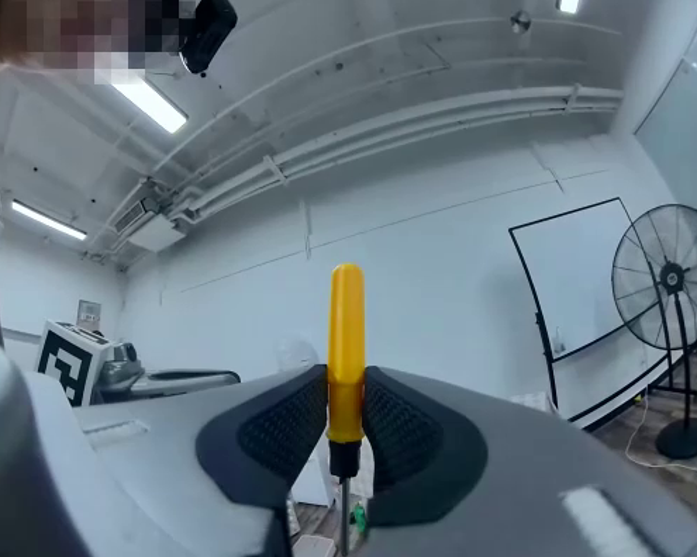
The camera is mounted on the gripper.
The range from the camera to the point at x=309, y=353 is 1.43m.
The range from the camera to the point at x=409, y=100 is 1.71m.
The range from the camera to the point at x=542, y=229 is 1.01m.
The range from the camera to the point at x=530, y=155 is 1.36m.
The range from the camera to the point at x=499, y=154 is 1.45m.
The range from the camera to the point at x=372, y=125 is 1.23m.
